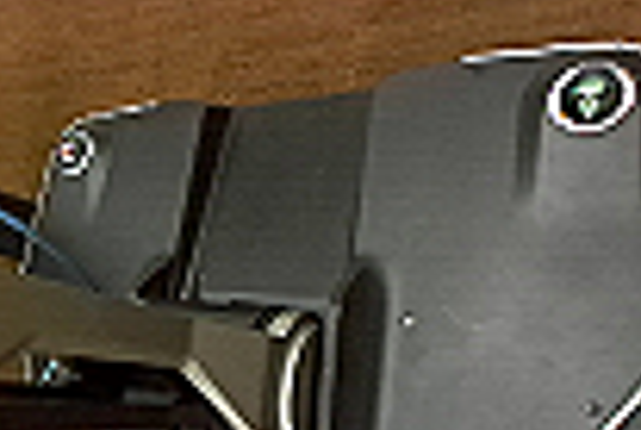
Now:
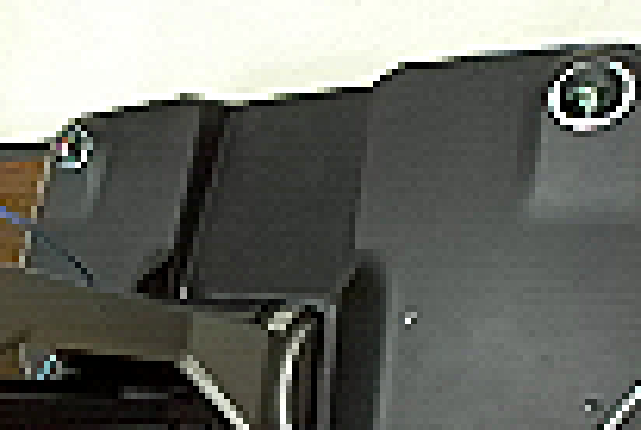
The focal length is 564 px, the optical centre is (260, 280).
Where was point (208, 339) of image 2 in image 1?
[210, 345]
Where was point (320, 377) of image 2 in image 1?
[321, 381]
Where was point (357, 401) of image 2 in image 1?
[358, 406]
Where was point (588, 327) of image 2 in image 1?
[588, 331]
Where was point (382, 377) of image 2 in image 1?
[383, 381]
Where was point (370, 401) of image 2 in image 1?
[370, 406]
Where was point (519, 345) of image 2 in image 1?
[519, 350]
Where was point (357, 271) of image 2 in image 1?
[357, 277]
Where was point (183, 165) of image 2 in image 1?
[184, 170]
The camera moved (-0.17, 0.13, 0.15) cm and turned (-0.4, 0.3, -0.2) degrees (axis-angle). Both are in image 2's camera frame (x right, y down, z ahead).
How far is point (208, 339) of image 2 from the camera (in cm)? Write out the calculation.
In image 1: (210, 345)
Lens distortion: small
With the camera's turn undone = (210, 345) rotated by (0.4, -0.3, 0.2) degrees = (207, 341)
Disparity in y = 341 - 339 = 2 px, too small to triangulate
Estimated depth ≈ 36.2 cm
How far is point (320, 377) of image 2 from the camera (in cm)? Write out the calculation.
In image 1: (321, 381)
Lens distortion: small
With the camera's turn undone = (321, 381) rotated by (0.4, -0.3, 0.2) degrees = (318, 377)
Disparity in x = 318 - 320 = -2 px, too small to triangulate
Estimated depth ≈ 43.1 cm
